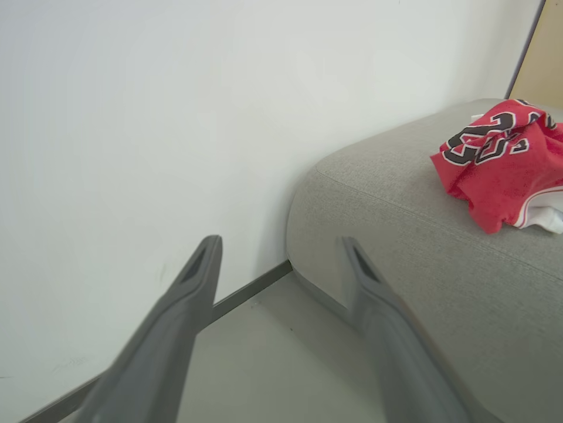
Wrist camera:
Query: Depth of the seat seen at (x=437, y=264) from the viewer?
Result: 0.380 m
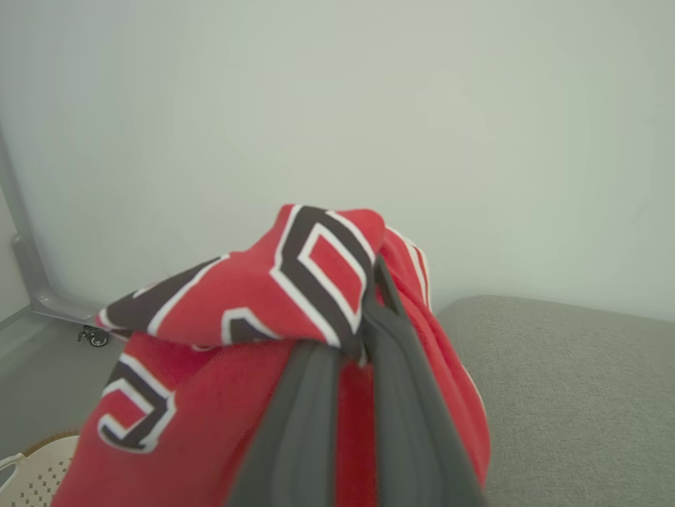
Query: Depth of the jersey seen at (x=255, y=296) from the viewer?
Result: 0.076 m
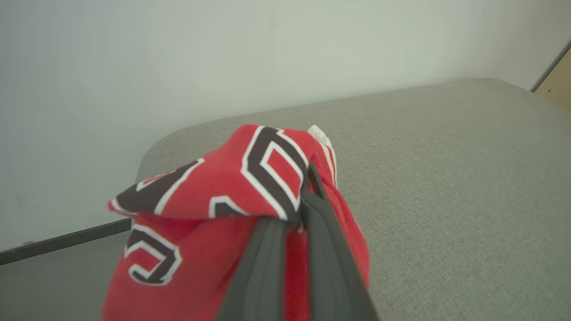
Query: Depth of the point at (x=370, y=212) from the viewer?
Result: 0.263 m
